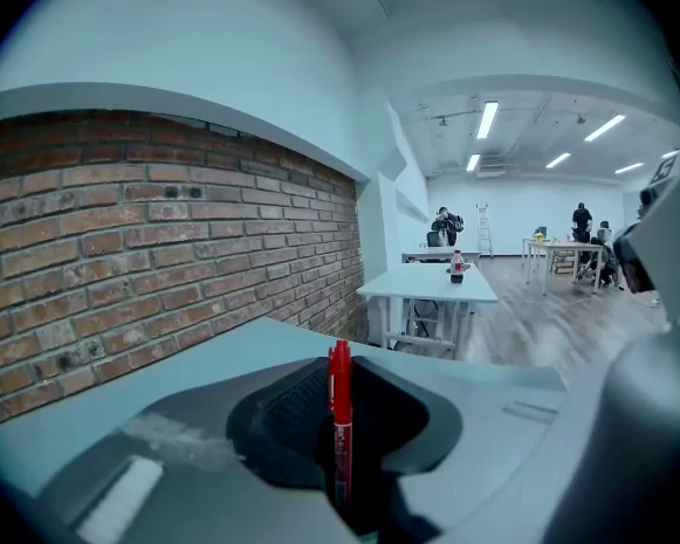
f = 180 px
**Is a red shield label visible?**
No

**How much distance lies between the surface at column 371, row 123 and the red marker @ column 340, row 414, point to point in cm?**
145.6 cm

**Estimate, in the real 3D scene, the distance from the surface at column 241, row 173 to the surface at column 402, row 160. Report lengths in cm.**
118.1 cm

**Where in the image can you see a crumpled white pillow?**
Crumpled white pillow not visible

